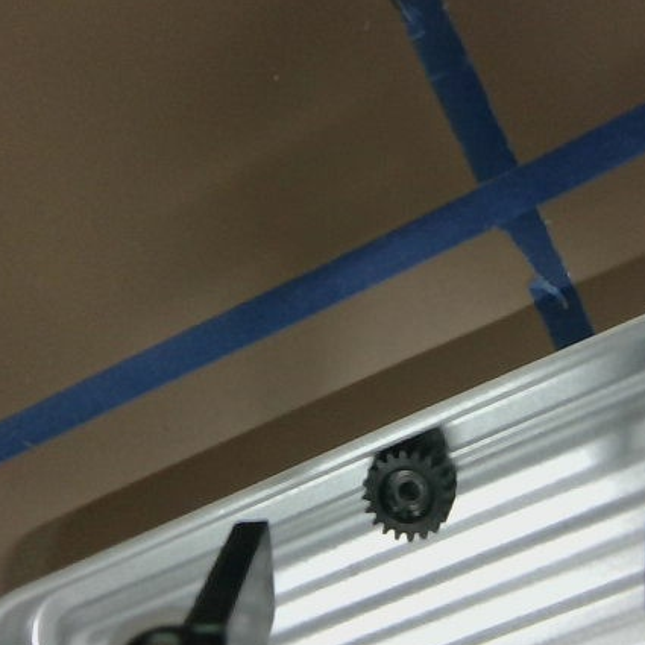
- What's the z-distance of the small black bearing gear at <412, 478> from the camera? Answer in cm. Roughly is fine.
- Its depth is about 17 centimeters.
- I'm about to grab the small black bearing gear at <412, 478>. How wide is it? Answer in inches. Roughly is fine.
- 1 inch, roughly.
